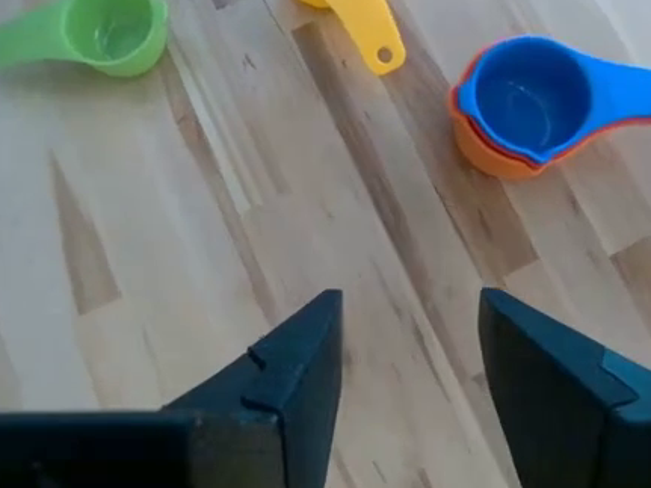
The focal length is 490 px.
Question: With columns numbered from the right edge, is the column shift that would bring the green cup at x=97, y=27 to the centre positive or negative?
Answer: negative

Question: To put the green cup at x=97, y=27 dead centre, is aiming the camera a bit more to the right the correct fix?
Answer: no

